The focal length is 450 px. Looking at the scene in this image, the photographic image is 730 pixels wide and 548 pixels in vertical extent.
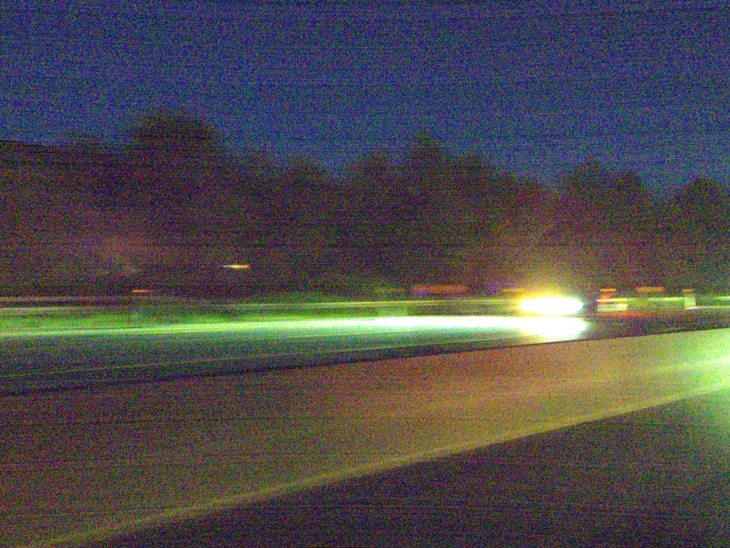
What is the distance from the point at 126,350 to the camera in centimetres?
983

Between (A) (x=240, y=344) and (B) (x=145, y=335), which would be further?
(B) (x=145, y=335)

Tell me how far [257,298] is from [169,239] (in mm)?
6539

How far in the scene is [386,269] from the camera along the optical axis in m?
33.2

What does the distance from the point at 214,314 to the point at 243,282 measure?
15.0 feet

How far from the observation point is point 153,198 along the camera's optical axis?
26237 millimetres

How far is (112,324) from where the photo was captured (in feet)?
57.8

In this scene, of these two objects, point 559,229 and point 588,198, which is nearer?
point 559,229

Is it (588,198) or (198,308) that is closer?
(198,308)

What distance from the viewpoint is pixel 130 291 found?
22.4 meters

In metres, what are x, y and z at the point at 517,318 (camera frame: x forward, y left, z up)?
(20.92, -6.96, -1.98)

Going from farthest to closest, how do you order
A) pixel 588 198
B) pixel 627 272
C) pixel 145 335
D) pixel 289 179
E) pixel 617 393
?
pixel 588 198 → pixel 627 272 → pixel 289 179 → pixel 145 335 → pixel 617 393

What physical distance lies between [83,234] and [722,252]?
75203mm

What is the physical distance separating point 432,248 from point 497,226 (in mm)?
6415

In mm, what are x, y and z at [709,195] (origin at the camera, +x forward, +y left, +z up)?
(63522, -47001, 10305)

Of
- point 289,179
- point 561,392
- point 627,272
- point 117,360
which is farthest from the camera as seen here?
point 627,272

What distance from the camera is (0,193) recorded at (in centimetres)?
2063

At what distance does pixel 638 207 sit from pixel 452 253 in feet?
94.9

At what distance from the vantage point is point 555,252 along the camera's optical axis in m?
42.3

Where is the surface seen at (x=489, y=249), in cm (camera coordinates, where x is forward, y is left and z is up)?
(3459, -940, 181)

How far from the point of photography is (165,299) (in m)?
20.6

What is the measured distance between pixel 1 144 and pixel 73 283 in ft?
46.0

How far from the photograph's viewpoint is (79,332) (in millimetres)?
14160
